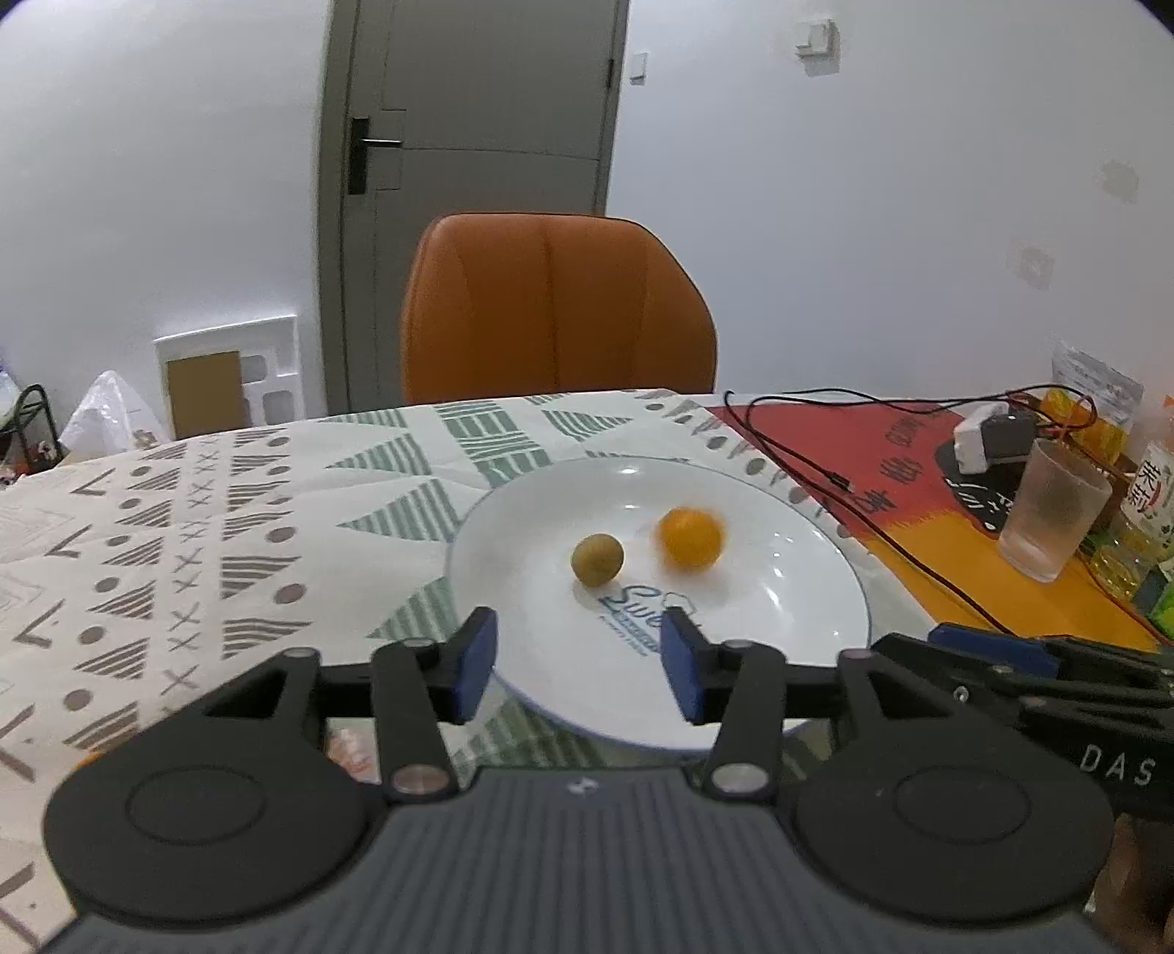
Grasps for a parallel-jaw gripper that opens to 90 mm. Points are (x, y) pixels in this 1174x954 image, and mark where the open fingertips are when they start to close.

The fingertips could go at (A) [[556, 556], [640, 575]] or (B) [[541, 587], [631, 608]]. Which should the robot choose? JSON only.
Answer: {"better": "A", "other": "misses"}

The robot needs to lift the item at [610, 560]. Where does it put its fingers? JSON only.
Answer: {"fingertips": [[555, 596], [629, 550]]}

